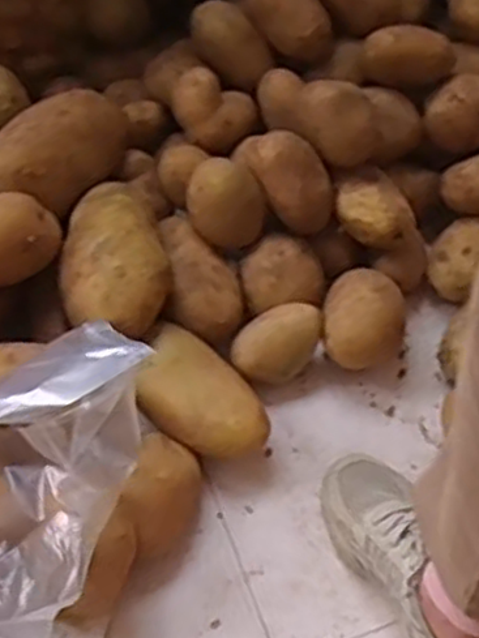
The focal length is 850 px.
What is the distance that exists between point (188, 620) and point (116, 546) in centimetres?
11.1

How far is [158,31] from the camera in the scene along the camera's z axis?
1139mm

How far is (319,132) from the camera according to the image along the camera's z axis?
3.012ft

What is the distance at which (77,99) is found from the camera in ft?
3.019

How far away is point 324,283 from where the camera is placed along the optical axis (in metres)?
0.952

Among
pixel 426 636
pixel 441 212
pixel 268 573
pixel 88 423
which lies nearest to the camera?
pixel 88 423

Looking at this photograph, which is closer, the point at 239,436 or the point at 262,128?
the point at 239,436

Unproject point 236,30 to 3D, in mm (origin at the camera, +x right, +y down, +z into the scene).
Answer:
(-3, -334, 993)

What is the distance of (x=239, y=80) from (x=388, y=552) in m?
0.577

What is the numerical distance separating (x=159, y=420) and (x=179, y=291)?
0.138 metres

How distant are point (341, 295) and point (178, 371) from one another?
0.191 meters

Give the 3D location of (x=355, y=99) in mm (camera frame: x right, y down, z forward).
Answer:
(125, -235, 909)

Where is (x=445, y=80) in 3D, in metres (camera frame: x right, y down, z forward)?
(0.240, -0.277, 0.981)

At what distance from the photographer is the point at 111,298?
32.61 inches

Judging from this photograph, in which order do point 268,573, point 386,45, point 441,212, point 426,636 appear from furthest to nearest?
point 441,212, point 386,45, point 268,573, point 426,636

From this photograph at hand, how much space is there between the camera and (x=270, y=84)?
3.164 ft

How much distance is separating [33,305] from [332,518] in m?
0.383

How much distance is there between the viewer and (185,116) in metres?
0.965

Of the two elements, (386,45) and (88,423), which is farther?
(386,45)

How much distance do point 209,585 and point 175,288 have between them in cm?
30.1

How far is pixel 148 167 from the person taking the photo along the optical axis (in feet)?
3.245

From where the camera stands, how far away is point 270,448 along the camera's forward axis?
88.5cm

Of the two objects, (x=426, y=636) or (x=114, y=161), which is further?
(x=114, y=161)
